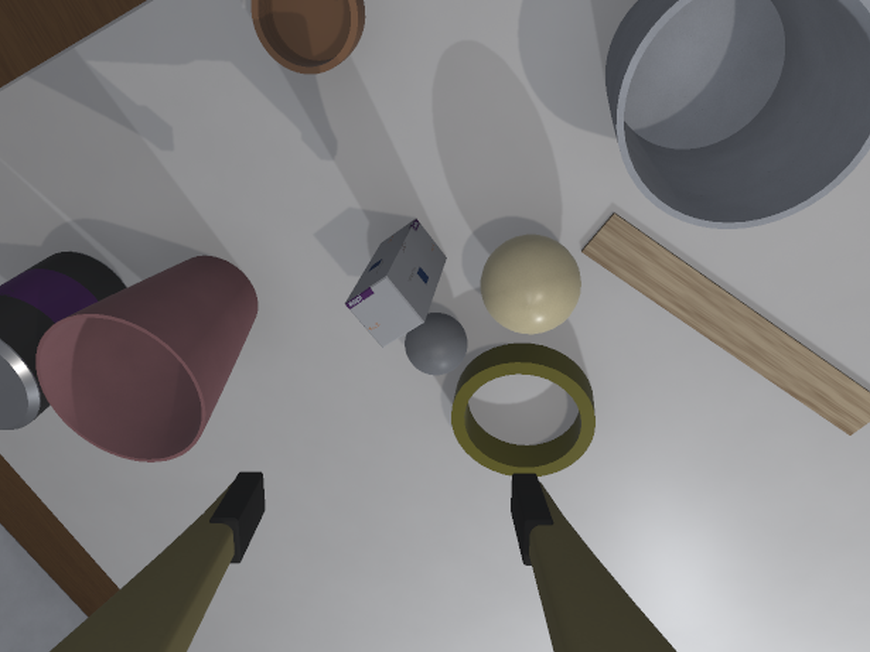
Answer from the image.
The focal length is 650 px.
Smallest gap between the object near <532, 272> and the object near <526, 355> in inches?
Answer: around 1.1 inches
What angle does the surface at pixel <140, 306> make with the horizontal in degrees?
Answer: around 82°
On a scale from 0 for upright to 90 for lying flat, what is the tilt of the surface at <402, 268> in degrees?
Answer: around 0°
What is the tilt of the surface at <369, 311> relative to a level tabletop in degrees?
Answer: around 0°
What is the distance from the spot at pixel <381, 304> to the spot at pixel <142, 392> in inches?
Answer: around 7.1 inches
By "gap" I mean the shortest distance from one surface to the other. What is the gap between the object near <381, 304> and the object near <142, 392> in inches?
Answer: around 3.3 inches
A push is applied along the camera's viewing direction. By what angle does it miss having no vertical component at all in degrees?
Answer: around 60°
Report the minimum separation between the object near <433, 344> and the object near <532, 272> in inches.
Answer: around 1.0 inches
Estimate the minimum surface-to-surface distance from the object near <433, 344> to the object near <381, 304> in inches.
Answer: around 0.7 inches
